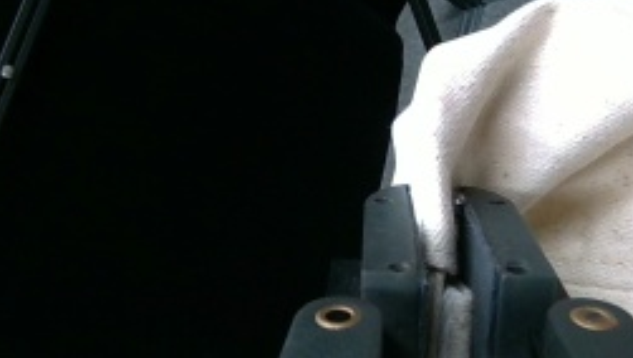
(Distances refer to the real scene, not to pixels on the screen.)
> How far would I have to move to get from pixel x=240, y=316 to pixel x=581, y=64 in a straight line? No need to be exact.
Pixel x=240, y=316 and pixel x=581, y=64 are 106 centimetres apart.
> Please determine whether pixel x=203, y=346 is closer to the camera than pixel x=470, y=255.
No
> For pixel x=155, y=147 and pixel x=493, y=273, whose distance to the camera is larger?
Between pixel x=155, y=147 and pixel x=493, y=273, the object deeper in the scene is pixel x=155, y=147.
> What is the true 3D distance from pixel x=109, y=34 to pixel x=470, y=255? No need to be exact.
Taking depth into account, pixel x=109, y=34 and pixel x=470, y=255 are 105 centimetres apart.
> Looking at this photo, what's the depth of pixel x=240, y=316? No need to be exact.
Looking through the camera, pixel x=240, y=316 is about 112 centimetres away.
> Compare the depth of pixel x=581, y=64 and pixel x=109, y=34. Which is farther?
Measured from the camera, the farther of pixel x=581, y=64 and pixel x=109, y=34 is pixel x=109, y=34.
